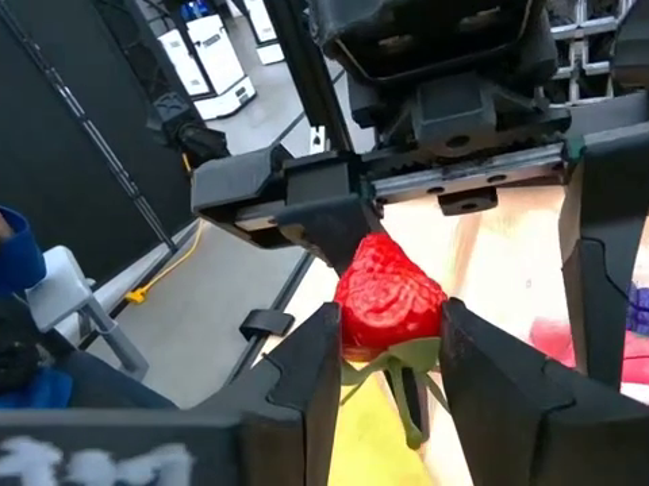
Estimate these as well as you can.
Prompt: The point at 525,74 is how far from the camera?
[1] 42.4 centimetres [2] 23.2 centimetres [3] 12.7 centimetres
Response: 3

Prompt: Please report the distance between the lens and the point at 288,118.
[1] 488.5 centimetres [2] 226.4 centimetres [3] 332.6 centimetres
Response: 3

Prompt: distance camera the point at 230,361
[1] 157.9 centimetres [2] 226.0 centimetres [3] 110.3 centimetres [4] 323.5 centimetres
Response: 1

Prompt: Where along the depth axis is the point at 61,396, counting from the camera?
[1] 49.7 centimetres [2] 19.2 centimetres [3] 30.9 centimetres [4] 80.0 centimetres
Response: 4

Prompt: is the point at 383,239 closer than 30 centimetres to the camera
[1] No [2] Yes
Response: 2

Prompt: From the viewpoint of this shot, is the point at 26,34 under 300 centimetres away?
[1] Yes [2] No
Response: 1

